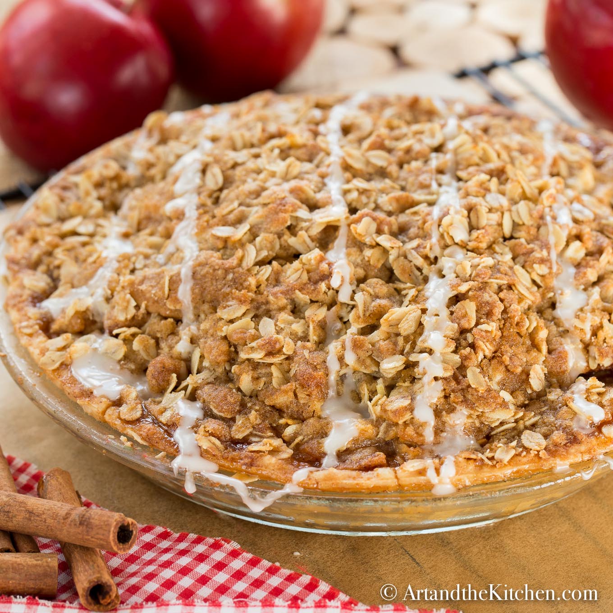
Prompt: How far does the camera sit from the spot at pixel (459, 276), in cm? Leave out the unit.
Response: 41.7

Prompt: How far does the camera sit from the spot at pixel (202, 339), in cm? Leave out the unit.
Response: 42.1

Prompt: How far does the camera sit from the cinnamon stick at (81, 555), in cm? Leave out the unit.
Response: 38.8

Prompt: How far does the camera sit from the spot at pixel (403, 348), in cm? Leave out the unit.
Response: 40.7

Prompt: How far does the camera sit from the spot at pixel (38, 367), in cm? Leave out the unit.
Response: 43.0

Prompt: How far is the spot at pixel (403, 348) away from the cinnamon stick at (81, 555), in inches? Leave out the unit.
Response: 5.1

